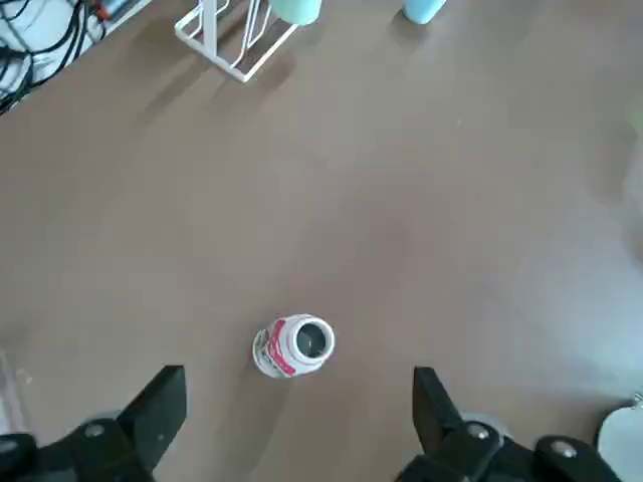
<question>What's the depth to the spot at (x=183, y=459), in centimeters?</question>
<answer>43.7 centimeters</answer>
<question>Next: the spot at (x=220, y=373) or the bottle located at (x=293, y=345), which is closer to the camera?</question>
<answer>The bottle located at (x=293, y=345)</answer>
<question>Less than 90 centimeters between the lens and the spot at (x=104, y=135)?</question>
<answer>Yes</answer>
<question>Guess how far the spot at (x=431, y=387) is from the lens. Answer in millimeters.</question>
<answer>122 millimeters</answer>
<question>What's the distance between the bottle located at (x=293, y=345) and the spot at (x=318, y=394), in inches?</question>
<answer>8.1 inches</answer>
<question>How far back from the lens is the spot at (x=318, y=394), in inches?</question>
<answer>19.5 inches</answer>
